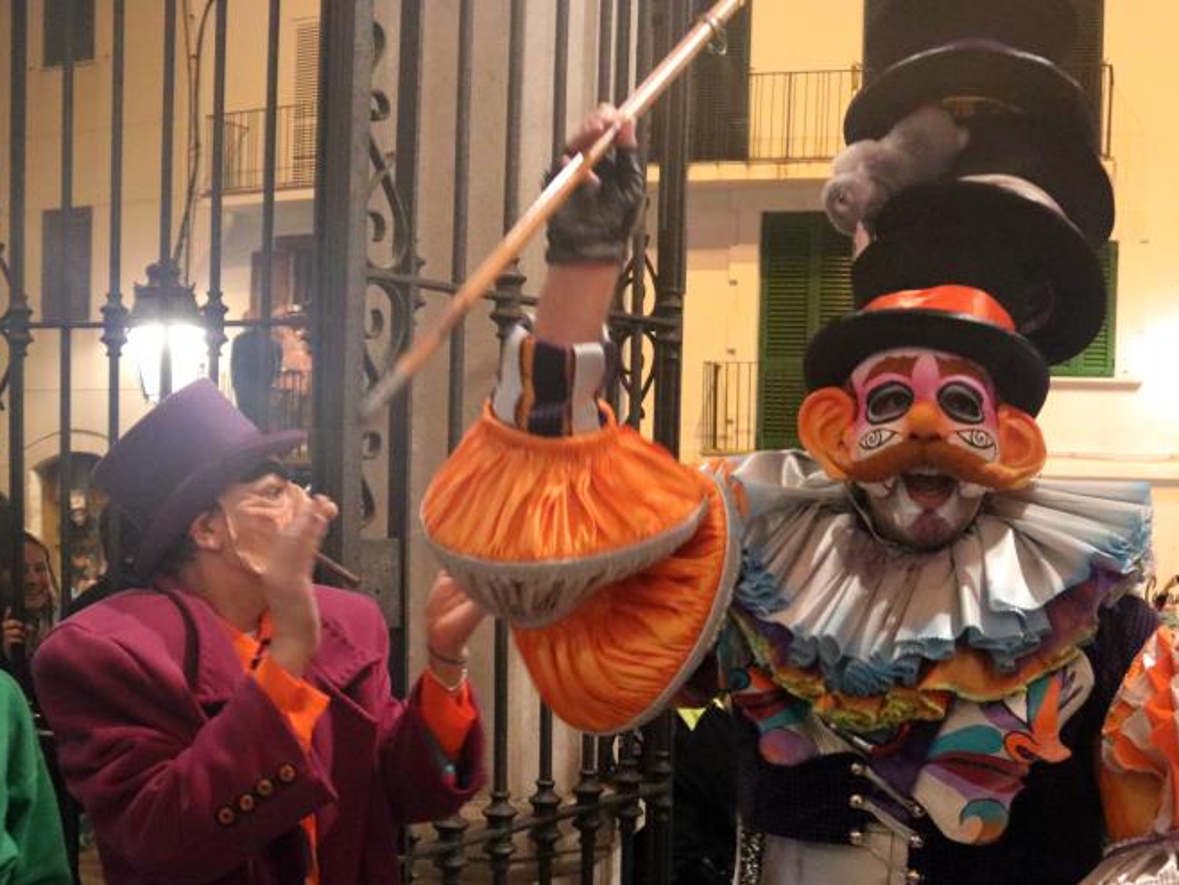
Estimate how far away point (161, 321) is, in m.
3.12
